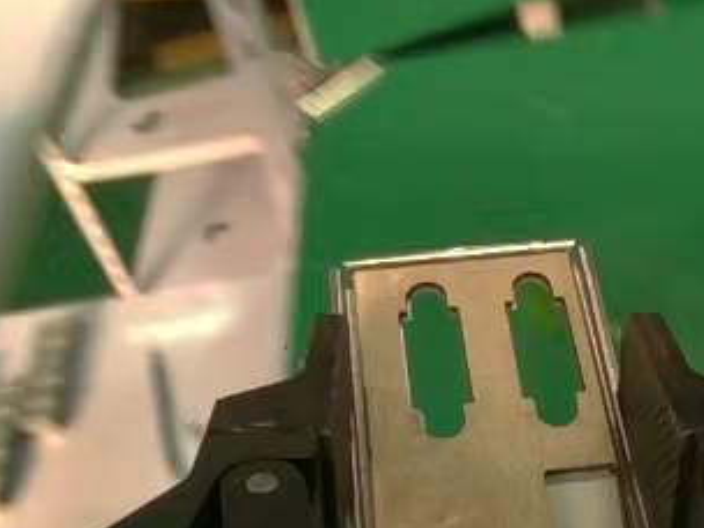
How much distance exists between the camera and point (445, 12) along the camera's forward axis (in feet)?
4.439

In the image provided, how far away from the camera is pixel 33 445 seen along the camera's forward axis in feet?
2.501

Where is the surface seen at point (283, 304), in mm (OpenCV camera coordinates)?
(-54, 33, 817)

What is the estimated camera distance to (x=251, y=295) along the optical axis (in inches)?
32.88

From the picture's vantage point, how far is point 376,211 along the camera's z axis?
692mm

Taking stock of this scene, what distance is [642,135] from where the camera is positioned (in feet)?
2.259

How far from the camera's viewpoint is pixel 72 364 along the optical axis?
816 mm

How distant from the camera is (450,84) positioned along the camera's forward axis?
777mm

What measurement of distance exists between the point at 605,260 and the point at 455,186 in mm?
127

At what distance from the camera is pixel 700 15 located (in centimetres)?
77.4

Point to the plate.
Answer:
[492, 524]

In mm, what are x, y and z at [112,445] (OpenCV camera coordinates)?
(-175, 134, 747)
